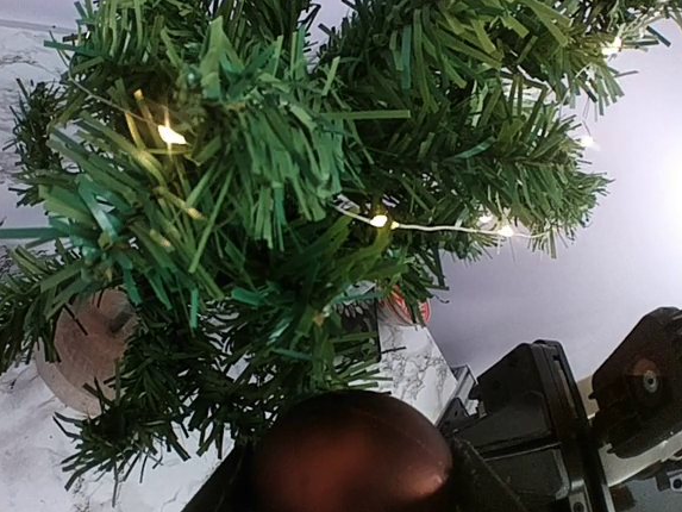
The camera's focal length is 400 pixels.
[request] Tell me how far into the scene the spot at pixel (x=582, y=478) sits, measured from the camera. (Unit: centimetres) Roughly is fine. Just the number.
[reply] 12
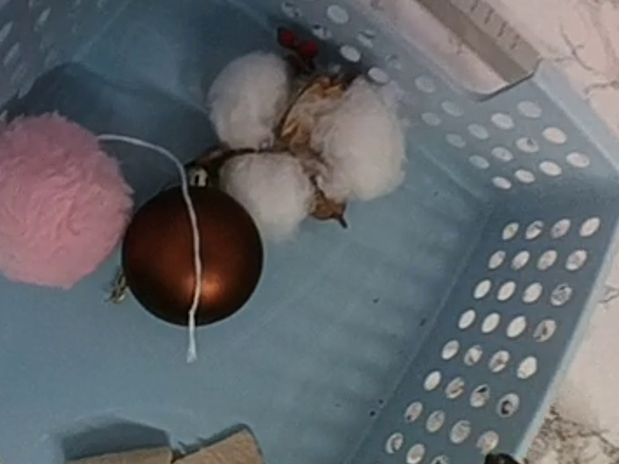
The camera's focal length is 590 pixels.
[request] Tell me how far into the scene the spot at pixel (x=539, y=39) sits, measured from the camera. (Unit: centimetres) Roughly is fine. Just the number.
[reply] 31
